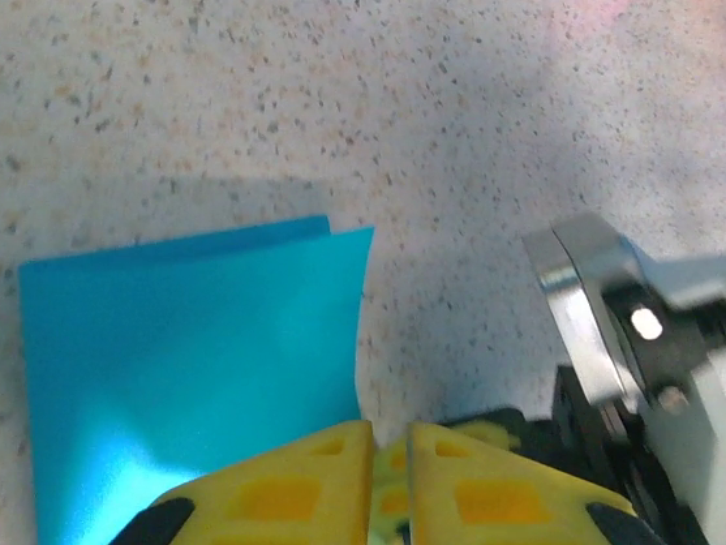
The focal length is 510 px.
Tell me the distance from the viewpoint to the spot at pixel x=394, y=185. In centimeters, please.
19 cm
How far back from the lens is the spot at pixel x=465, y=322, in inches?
8 in
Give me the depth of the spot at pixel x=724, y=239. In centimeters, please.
39 cm
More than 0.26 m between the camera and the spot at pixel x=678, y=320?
No
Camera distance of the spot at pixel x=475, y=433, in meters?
0.17 m
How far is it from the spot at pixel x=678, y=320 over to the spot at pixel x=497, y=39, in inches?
7 in
